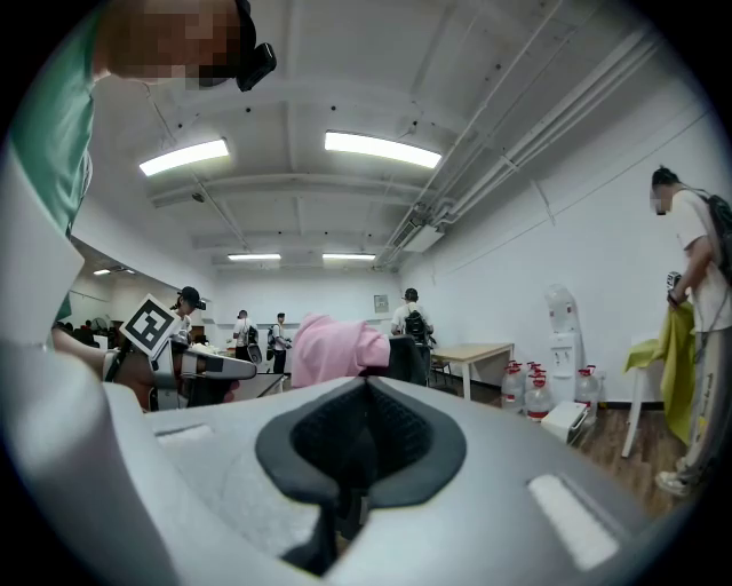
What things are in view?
There are several people, a pink cloth, a yellow-green cloth, a wooden table, large water bottles, a water dispenser, ceiling lights and grippers.

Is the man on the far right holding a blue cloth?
No, the cloth he is holding is yellow-green.

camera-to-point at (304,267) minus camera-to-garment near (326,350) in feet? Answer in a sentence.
Relative to the camera, the point at (304,267) is deeper than the garment near (326,350) by 15.9 feet.

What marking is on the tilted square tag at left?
A black and white fiducial-style pattern

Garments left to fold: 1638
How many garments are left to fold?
1638 garments

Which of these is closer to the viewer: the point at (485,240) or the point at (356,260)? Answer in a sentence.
In the comparison between the point at (485,240) and the point at (356,260), the closer to the camera is the point at (485,240).

